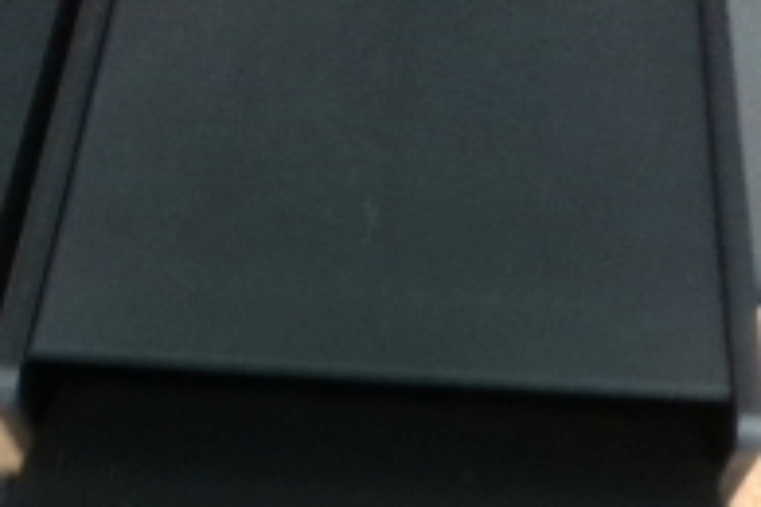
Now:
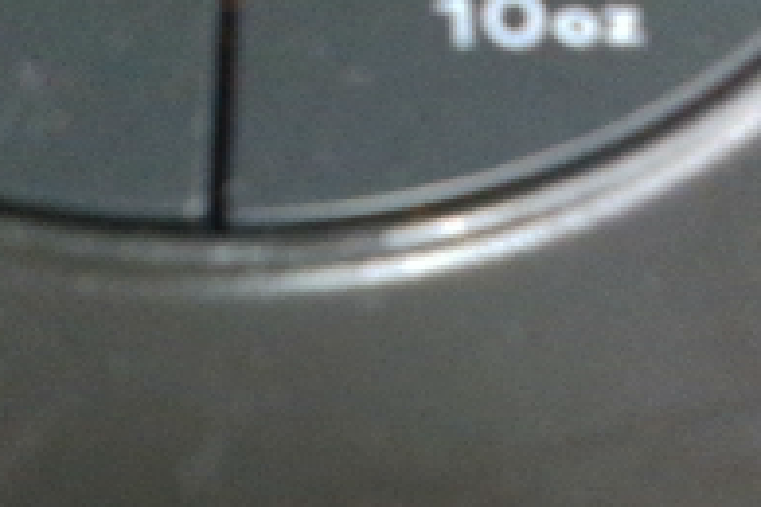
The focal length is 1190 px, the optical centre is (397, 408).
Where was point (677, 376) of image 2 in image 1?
out of view
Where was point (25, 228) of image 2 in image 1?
out of view
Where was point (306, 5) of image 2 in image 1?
out of view
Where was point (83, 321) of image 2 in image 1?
out of view
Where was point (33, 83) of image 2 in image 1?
out of view
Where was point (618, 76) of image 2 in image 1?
out of view
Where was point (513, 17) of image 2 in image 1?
out of view
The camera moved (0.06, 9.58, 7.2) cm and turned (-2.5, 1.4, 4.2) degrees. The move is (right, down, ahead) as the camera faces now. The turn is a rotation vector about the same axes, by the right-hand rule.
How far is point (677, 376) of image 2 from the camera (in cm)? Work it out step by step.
In image 1: out of view, so can't triangulate
Depth by eye ≈ 4.6 cm
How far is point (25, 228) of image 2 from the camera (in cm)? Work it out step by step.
In image 1: out of view, so can't triangulate
Depth by eye ≈ 4.8 cm
